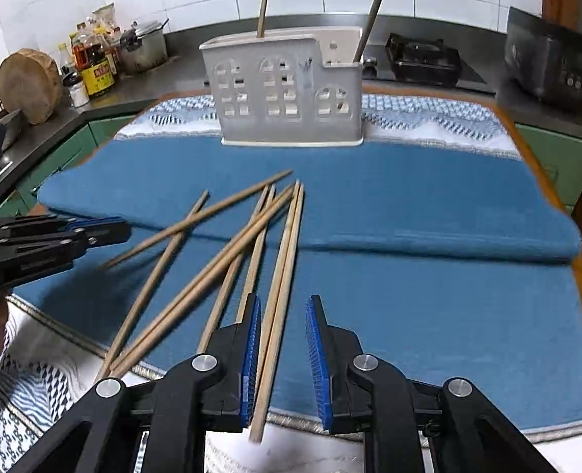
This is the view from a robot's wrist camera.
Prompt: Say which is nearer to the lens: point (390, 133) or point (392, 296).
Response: The closer one is point (392, 296).

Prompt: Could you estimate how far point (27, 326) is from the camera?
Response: Approximately 0.229 metres.

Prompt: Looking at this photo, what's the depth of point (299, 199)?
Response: Around 0.307 metres.

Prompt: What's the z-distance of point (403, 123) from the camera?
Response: Approximately 0.416 metres.

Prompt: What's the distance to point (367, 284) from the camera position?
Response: About 0.244 metres from the camera.

